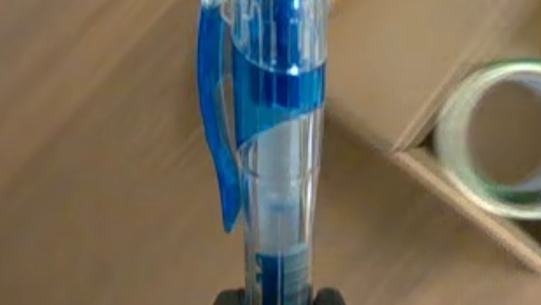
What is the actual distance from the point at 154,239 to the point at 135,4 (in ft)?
0.592

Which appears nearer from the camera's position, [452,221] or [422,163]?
[422,163]

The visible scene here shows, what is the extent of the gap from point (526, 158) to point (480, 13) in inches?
5.08

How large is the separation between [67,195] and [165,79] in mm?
117

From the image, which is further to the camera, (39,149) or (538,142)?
(39,149)

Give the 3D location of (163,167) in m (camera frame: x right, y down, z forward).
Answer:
(-0.080, 0.011, 0.433)

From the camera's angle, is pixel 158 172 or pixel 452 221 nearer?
pixel 452 221

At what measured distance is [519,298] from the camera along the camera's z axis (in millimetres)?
391

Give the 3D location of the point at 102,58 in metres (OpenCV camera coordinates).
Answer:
(-0.130, -0.073, 0.442)

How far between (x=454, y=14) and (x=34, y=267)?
1.170 feet

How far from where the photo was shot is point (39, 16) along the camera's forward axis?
0.452 meters

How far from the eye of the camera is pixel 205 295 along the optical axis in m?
0.426

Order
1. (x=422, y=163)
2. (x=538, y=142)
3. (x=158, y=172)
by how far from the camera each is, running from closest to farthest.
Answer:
(x=422, y=163), (x=538, y=142), (x=158, y=172)

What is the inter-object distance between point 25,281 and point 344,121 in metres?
0.274

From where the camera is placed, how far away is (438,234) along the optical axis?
40.0 centimetres

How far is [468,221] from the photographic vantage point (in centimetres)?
39.6

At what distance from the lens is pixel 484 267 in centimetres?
39.5

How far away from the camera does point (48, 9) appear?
0.450 m

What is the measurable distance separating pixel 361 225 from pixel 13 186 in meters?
0.271

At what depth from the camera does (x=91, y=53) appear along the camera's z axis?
1.456 ft

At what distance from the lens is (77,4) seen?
0.446 m

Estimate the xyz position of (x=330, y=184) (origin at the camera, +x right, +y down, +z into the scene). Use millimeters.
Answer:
(43, 23, 412)

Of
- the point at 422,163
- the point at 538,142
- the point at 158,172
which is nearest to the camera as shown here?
the point at 422,163
